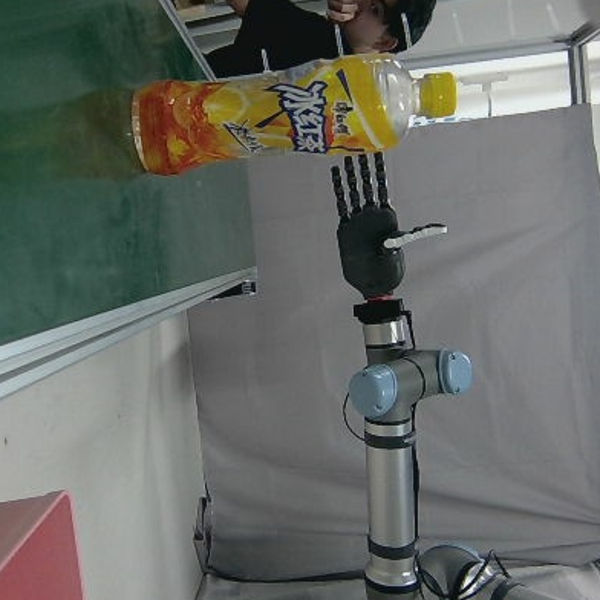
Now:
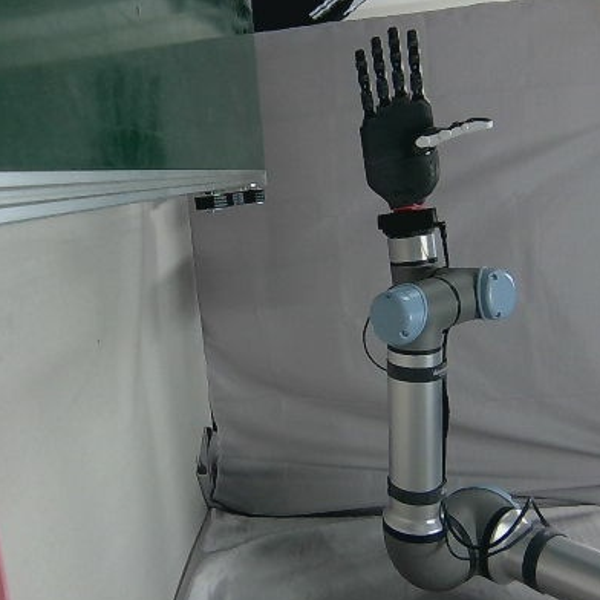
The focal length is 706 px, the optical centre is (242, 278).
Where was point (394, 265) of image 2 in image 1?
[368, 348]
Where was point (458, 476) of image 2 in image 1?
[432, 539]
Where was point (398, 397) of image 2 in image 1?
[375, 462]
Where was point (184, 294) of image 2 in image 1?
[182, 373]
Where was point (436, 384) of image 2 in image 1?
[407, 451]
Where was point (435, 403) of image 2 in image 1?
[407, 467]
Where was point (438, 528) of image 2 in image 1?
[413, 580]
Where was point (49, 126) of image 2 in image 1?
[147, 272]
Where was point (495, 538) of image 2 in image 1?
[462, 587]
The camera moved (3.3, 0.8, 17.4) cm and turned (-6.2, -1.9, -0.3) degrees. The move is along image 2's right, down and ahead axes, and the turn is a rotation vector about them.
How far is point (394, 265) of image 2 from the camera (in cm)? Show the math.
In image 1: (368, 348)
Lens distortion: small
Corrected for the turn = (368, 348) rotated by (6.2, 1.9, 0.3) degrees = (391, 272)
Disparity in y = 272 − 265 = 7 px, too small to triangulate
Depth ≈ 107.6 cm
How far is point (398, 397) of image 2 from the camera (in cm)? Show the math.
In image 1: (375, 462)
Lens distortion: small
Corrected for the turn = (375, 462) rotated by (6.2, 1.9, 0.3) degrees = (395, 384)
Disparity in y = 384 − 397 = -13 px
Pixels from centre = 384 − 278 = 106 px
Depth = (focal length × move down − pixels from centre × move ahead) / disparity = (706 × 0.8 − 106 × 17.4) / (-13) = (564.8 − 1844.4) / (-13) = -1279.6 / (-13) = 98.4 cm
